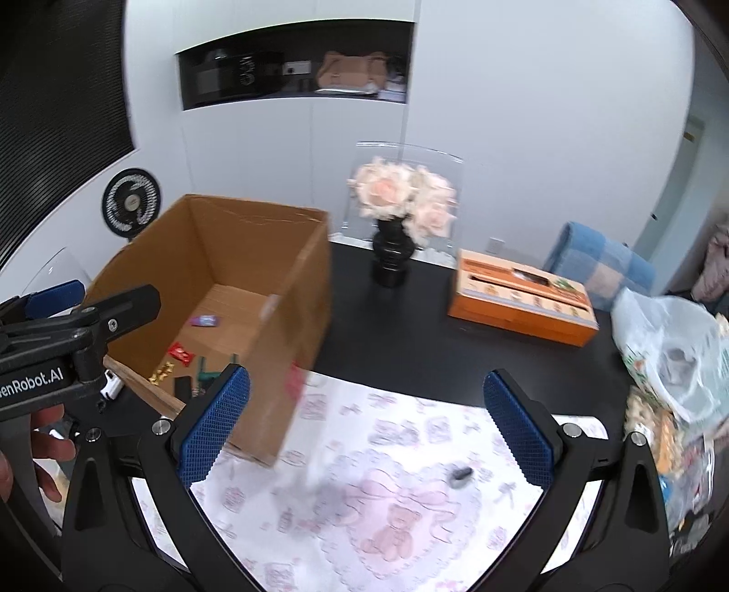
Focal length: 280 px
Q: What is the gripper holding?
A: The gripper isn't holding anything; its jaws are open and empty.
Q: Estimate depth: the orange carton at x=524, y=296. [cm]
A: roughly 49.0 centimetres
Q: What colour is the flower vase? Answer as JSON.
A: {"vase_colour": "black"}
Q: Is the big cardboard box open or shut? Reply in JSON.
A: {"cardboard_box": "open"}
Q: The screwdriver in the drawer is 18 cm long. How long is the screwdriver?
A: The screwdriver is 18 cm long.
